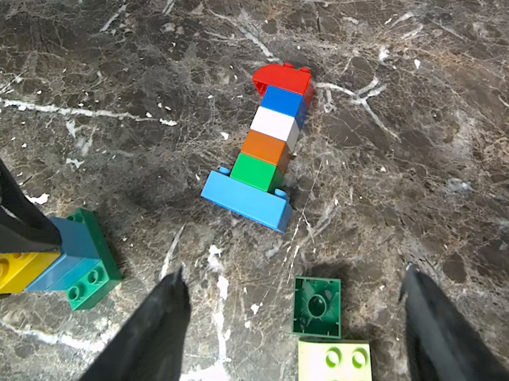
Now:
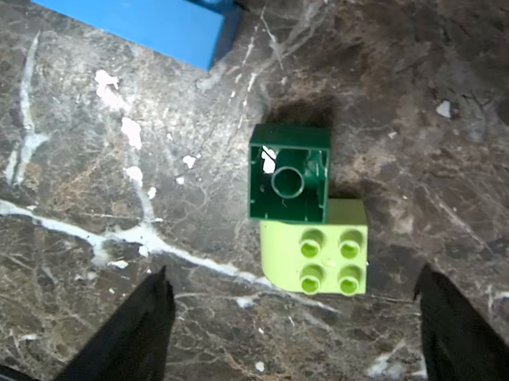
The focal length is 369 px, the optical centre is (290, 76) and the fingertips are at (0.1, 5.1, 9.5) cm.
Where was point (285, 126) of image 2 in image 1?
[315, 276]
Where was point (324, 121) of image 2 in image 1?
[339, 276]
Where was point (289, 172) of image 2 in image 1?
[317, 298]
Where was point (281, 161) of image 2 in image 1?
[313, 289]
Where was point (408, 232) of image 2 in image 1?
[405, 373]
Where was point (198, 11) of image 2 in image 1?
[276, 198]
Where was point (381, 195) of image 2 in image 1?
[381, 337]
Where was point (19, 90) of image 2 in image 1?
[164, 258]
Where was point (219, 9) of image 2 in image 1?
[284, 199]
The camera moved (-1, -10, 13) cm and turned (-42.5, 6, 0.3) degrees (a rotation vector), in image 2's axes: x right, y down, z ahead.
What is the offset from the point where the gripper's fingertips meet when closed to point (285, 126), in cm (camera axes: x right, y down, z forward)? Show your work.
Same point in image 1: (315, 276)
Lens distortion: small, but non-square pixels can throw off triangulation
Depth: about 15.6 cm
Right of the camera = (x - centre x) * depth / focal length = (285 - 290) * 15.6 / 369 = -0.2 cm
Down from the camera = (y - centre y) * depth / focal length = (126 - 76) * 15.6 / 369 = 2.1 cm
Offset = (right, down, depth) - fingertips = (-0.2, 2.1, 15.6) - (0.1, 5.1, 9.5) = (-0.3, -3.0, 6.1) cm
Between the fingers? no
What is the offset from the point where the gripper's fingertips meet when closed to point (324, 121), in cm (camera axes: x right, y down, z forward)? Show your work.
Same point in image 1: (339, 276)
Lens distortion: small, but non-square pixels can throw off triangulation
Depth: about 16.2 cm
Right of the camera: about 1.5 cm
Down from the camera: about 1.8 cm
Offset = (right, down, depth) - fingertips = (1.5, 1.8, 16.2) - (0.1, 5.1, 9.5) = (1.4, -3.3, 6.7) cm
Between the fingers? no
